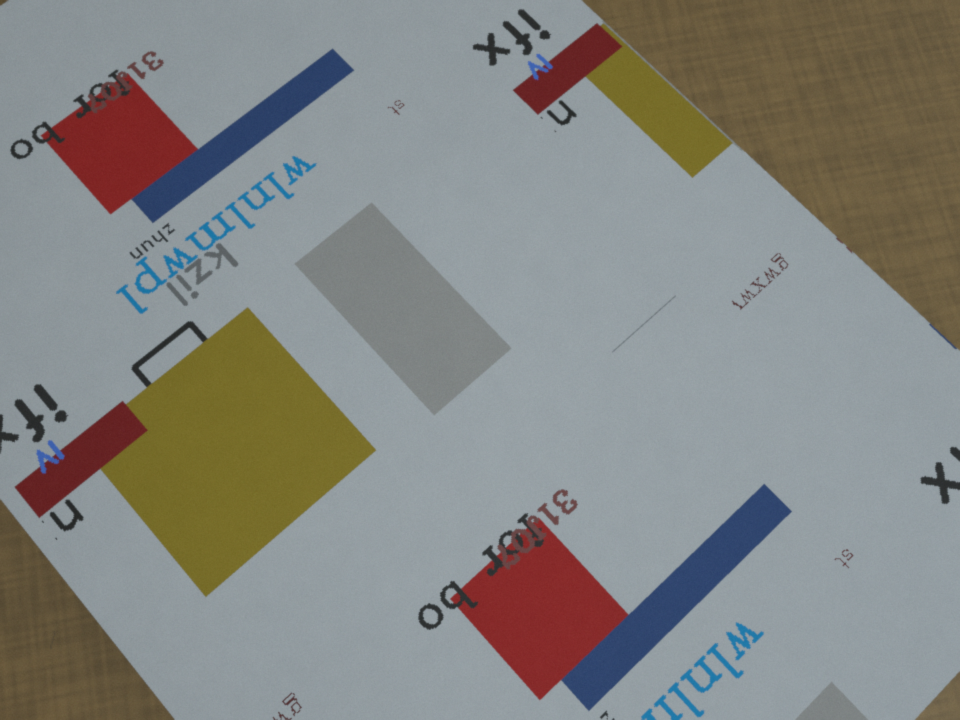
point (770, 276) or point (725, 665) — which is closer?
point (725, 665)

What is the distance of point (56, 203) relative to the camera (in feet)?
0.80

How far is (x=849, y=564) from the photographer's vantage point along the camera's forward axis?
8.79 inches

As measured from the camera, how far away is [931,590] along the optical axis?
0.729 ft

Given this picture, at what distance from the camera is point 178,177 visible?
246 millimetres

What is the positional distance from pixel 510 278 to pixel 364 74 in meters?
0.06

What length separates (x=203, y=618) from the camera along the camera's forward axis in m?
0.22

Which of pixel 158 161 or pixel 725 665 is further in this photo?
pixel 158 161

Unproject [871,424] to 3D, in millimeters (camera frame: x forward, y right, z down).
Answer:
(232, 82, 14)

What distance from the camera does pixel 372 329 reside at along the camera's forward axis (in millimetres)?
236

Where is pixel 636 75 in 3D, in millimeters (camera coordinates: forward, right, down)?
(256, 36, -66)

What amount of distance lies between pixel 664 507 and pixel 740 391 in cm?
3.0

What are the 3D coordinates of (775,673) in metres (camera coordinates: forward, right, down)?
(0.217, 0.058, 0.061)

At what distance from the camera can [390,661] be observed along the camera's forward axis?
216 mm

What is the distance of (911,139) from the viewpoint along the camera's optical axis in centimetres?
26.8

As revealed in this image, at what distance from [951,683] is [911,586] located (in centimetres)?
2.6

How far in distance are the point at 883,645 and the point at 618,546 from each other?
55 mm

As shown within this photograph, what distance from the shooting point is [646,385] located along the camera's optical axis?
0.767ft

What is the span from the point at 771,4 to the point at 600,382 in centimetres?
11.5

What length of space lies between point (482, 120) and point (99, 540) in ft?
0.40
